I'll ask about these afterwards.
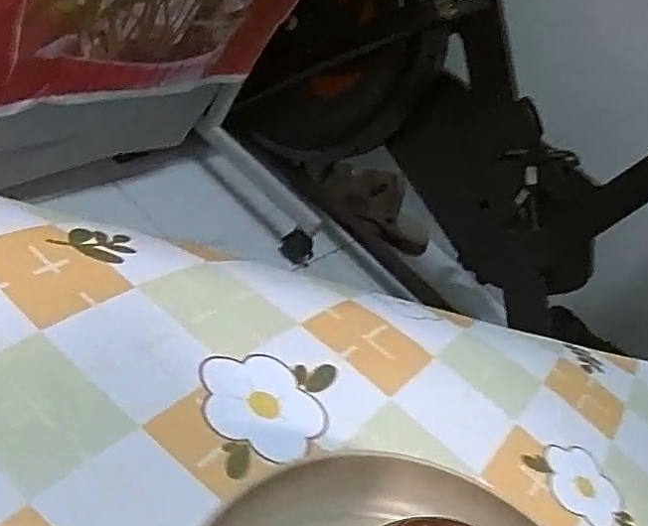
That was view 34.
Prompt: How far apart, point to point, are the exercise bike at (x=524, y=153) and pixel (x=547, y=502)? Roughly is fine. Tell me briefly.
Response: Around 74 centimeters, point to point.

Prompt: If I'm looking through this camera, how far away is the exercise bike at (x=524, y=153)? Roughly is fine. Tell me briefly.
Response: Roughly 100 centimeters from the viewpoint.

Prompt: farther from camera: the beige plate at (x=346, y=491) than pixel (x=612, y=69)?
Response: No.

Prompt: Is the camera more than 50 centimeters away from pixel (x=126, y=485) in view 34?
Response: No.

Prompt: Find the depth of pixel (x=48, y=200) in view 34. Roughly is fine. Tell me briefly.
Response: Close to 107 centimeters.

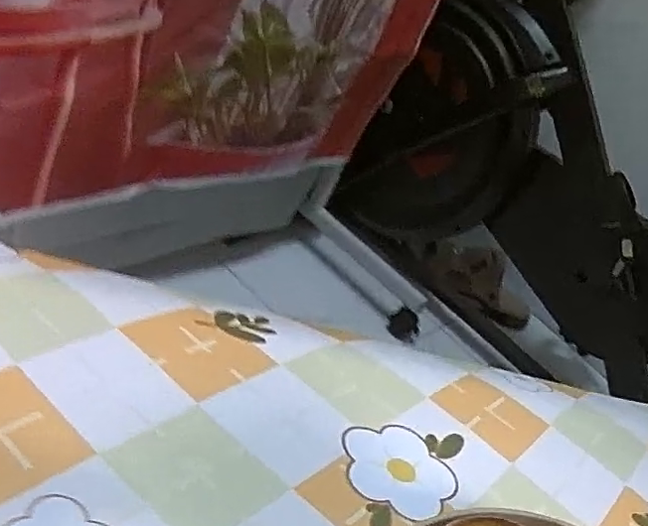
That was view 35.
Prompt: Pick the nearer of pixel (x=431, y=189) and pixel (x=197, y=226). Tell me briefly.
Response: That would be pixel (x=197, y=226).

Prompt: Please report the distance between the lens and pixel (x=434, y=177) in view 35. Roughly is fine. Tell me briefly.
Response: Estimated at 130 centimeters.

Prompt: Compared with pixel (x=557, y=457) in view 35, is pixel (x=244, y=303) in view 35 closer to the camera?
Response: No.

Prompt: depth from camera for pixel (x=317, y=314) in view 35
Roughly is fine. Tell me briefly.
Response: 124 centimeters.

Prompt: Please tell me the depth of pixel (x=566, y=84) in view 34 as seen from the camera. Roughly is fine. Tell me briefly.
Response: The depth is 131 centimeters.

